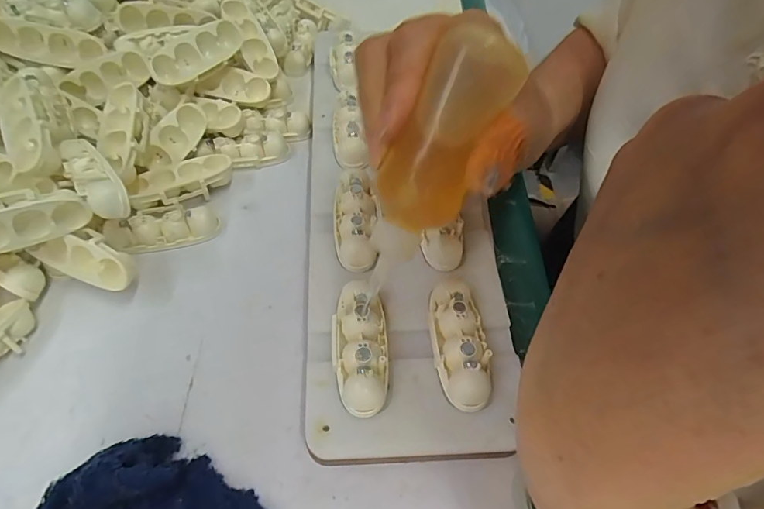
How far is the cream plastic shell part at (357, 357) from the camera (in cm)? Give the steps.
Edge pixels: (358, 279), (362, 418)
Real size ≈ 6.3 cm
Apparent size = √((362 − 358)² + (418 − 279)²) = 139 px
Focal length ≈ 450 px
Depth = focal length × real size ÷ apparent size = 450 × 6.3 ÷ 139 = 20.4 cm
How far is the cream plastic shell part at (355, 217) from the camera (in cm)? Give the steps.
Edge pixels: (355, 172), (356, 273)
Real size ≈ 5.4 cm
Apparent size = √((356 − 355)² + (273 − 172)²) = 101 px
Depth = focal length × real size ÷ apparent size = 450 × 5.4 ÷ 101 = 24.1 cm
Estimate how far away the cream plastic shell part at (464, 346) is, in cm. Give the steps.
Edge pixels: (442, 282), (479, 411)
Real size ≈ 6.2 cm
Apparent size = √((479 − 442)² + (411 − 282)²) = 134 px
Depth = focal length × real size ÷ apparent size = 450 × 6.2 ÷ 134 = 20.8 cm
